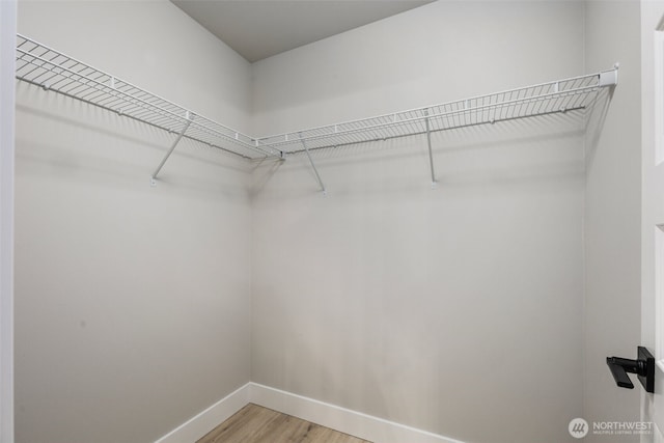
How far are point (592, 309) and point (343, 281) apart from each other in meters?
1.18

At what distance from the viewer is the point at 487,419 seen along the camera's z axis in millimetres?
1463

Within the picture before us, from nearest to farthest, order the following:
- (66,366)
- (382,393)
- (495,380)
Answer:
1. (66,366)
2. (495,380)
3. (382,393)

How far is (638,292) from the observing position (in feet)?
2.60

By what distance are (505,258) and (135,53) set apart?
2114 millimetres

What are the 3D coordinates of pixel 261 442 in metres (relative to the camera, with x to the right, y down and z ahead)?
(-0.41, 1.29, 1.69)

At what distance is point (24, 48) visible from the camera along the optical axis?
1.13m

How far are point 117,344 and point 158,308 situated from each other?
0.23 metres

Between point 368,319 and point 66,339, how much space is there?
1.43 m

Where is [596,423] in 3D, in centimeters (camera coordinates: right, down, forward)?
(103, 79, 114)

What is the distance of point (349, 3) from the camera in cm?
165

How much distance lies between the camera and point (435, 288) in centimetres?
159

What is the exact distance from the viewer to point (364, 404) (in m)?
1.75

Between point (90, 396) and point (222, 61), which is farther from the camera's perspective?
point (222, 61)

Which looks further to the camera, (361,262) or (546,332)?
(361,262)

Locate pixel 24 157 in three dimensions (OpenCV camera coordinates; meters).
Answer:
(-1.16, -0.24, 1.10)

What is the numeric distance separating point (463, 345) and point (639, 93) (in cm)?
124

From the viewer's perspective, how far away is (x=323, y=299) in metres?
1.90

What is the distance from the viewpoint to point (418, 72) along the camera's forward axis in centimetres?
165

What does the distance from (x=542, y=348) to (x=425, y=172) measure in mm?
1014

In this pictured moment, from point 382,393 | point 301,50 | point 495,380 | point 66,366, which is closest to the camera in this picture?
point 66,366

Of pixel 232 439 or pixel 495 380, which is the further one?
pixel 232 439

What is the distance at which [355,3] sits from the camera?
165 centimetres
